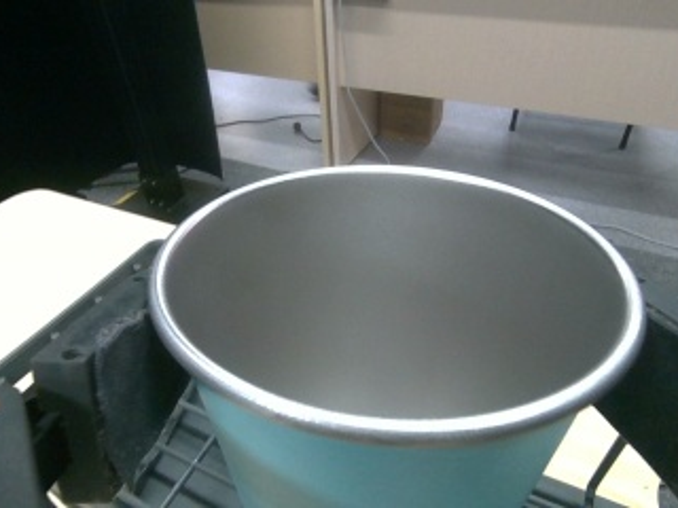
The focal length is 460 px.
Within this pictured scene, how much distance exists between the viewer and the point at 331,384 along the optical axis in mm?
138

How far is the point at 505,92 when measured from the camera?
1.26m

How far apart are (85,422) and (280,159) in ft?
5.70

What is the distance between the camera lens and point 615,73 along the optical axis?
1.13m

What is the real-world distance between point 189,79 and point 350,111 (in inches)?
22.24

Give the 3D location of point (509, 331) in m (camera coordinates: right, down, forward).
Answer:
(0.039, 0.018, 0.105)

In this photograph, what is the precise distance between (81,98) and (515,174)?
138.6 centimetres

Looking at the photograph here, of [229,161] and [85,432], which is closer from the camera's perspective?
[85,432]

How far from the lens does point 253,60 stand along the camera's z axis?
1.52m

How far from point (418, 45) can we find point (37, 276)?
119.3 centimetres

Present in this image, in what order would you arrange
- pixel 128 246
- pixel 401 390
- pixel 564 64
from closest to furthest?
pixel 401 390 → pixel 128 246 → pixel 564 64

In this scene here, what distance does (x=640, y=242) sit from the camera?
1318mm

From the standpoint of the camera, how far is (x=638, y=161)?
1.65 metres

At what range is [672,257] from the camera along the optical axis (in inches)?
49.63

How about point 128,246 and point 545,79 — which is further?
point 545,79

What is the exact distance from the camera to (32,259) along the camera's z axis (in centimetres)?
35.6

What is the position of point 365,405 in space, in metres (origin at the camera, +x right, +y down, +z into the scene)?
(0.008, 0.047, 0.143)
